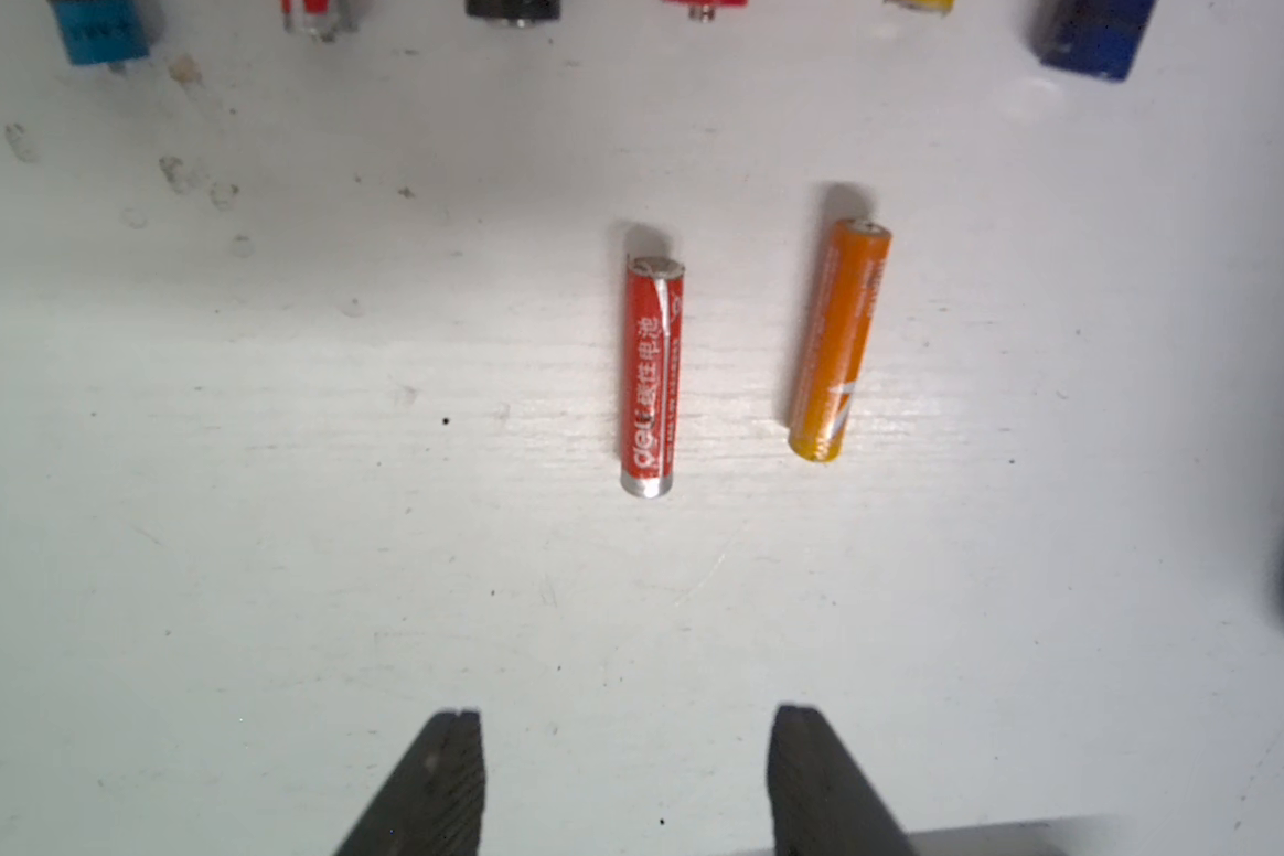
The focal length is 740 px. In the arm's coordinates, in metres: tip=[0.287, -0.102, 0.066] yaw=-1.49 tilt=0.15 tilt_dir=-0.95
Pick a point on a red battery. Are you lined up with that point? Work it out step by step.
Red battery: at (652, 374)
Where the gripper would land: (598, 478)
Gap right in the image ≈ 0.009 m
Gap up in the image ≈ 0.025 m
Image right, in the arm's axes = (cos(yaw), sin(yaw)) = (cos(-1.49), sin(-1.49)) = (0.081, -0.997)
Image up, in the arm's axes = (-sin(yaw), cos(yaw)) = (0.997, 0.081)
Move = gap right · image right + gap up · image up = 0.009 · (0.081, -0.997) + 0.025 · (0.997, 0.081) = (0.026, -0.007) m
New position = tip + move = (0.287, -0.102) + (0.026, -0.007) = (0.313, -0.109) m
Distance to move = √(0.026² + (-0.007)²) = 0.027 m
Lined up (within 0.02 m)? 0.027 ≥ 0.02, so no
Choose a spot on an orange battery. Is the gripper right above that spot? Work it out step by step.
Orange battery: at (837, 341)
Where the gripper would land: (598, 478)
Gap right in the image ≈ 0.044 m
Gap up in the image ≈ 0.030 m
Image right, in the arm's axes = (cos(yaw), sin(yaw)) = (cos(-1.49), sin(-1.49)) = (0.081, -0.997)
Image up, in the arm's axes = (-sin(yaw), cos(yaw)) = (0.997, 0.081)
Move = gap right · image right + gap up · image up = 0.044 · (0.081, -0.997) + 0.030 · (0.997, 0.081) = (0.033, -0.041) m
New position = tip + move = (0.287, -0.102) + (0.033, -0.041) = (0.320, -0.143) m
Distance to move = √(0.033² + (-0.041)²) = 0.053 m
Lined up (within 0.02 m)? 0.053 ≥ 0.02, so no
